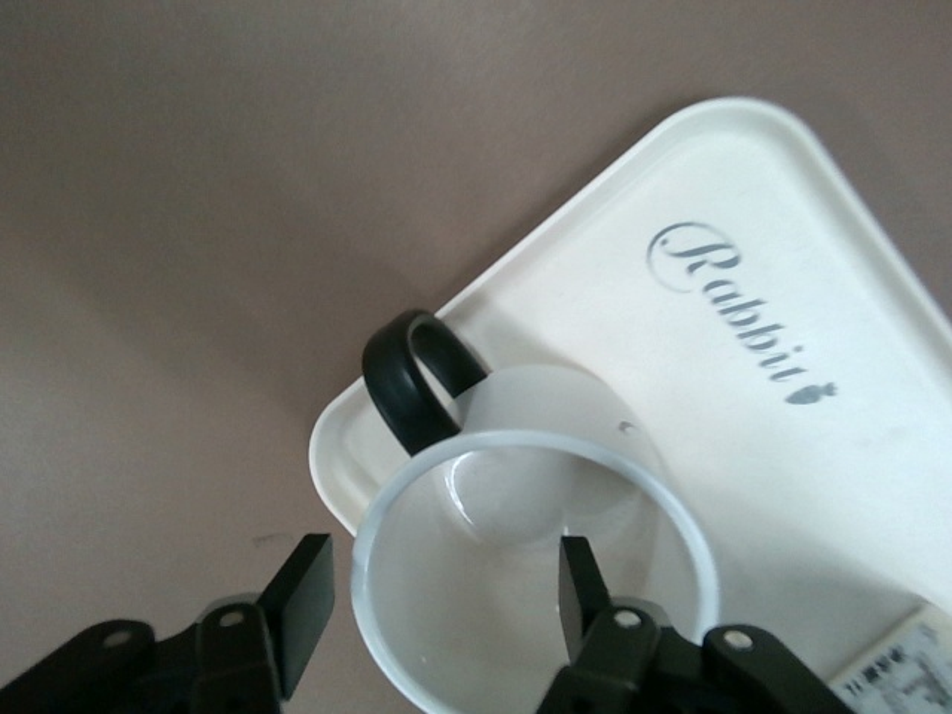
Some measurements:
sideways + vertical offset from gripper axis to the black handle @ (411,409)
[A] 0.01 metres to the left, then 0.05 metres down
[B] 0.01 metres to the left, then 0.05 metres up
B
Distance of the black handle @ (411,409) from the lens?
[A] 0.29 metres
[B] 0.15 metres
B
